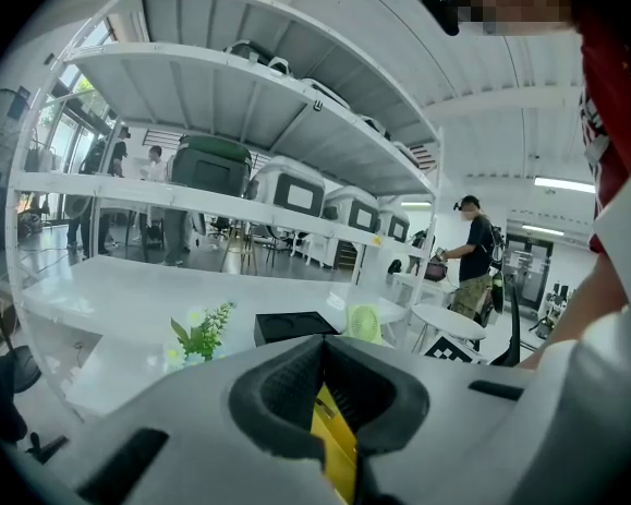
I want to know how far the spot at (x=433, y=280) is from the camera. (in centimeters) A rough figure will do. Around 167 centimeters.
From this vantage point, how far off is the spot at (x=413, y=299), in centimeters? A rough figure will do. That's 101 centimeters.
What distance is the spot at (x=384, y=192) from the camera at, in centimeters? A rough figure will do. It's 125 centimeters away.
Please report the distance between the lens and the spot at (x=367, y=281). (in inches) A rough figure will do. About 58 inches.
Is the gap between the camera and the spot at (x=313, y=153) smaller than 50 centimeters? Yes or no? no
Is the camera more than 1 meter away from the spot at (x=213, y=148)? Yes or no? no
